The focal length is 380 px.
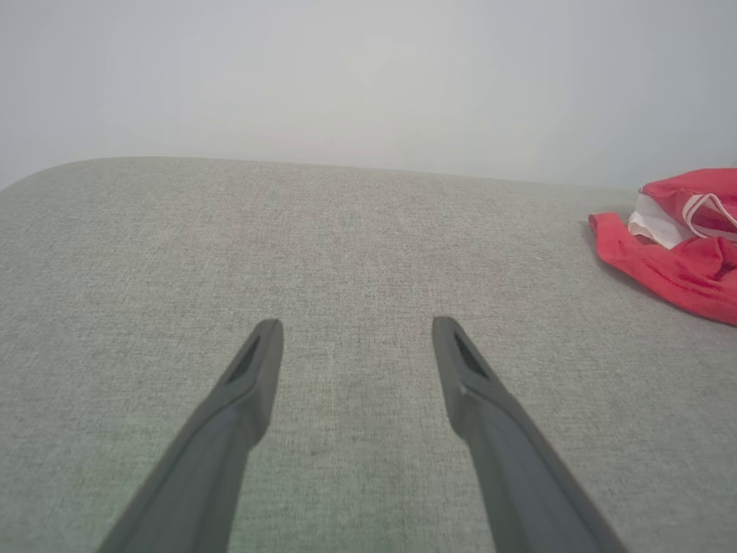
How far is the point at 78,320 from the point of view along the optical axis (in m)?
0.198

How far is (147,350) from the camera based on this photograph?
0.603ft

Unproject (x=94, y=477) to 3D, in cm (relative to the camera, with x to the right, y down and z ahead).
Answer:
(-10.6, 7.8, 14.2)

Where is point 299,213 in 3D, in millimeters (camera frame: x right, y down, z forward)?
(-52, -47, 280)

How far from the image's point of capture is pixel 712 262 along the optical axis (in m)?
0.241

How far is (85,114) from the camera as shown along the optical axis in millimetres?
474

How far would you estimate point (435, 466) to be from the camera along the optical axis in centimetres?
15.1

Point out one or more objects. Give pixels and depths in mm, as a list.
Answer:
- garment (718, 254): 240 mm

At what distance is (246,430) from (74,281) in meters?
0.211

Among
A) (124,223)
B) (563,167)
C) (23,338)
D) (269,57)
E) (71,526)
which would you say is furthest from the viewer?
(563,167)

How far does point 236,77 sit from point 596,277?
0.463 metres

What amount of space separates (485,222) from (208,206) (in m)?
0.209

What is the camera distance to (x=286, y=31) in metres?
0.441

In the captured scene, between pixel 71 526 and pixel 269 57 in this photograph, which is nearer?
pixel 71 526

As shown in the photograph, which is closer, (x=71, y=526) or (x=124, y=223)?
(x=71, y=526)

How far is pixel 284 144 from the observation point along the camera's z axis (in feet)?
1.732

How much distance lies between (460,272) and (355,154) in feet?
1.207

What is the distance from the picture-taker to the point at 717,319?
0.218m
